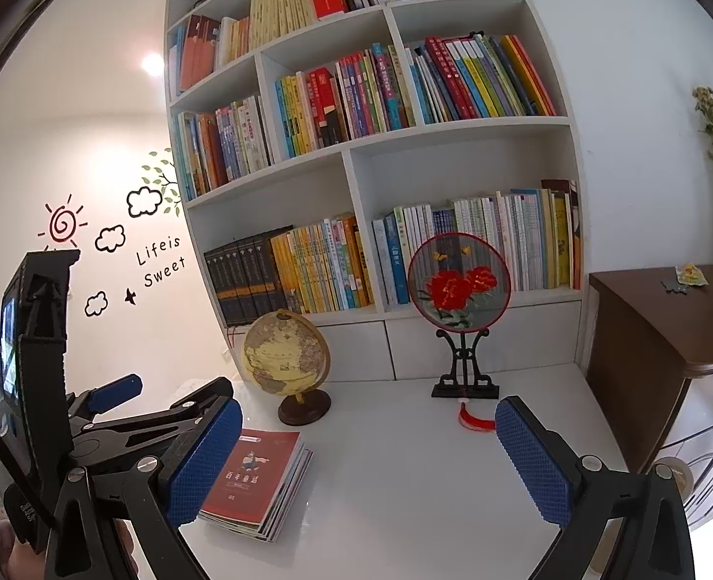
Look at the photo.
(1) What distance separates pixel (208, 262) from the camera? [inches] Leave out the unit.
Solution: 31.4
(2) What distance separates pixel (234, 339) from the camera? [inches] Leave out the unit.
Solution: 33.2
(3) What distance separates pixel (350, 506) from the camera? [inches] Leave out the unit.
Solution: 16.2
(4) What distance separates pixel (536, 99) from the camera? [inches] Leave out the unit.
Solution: 17.8
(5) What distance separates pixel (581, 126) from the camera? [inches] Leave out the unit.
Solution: 16.9
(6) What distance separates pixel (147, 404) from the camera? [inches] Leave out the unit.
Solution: 57.4
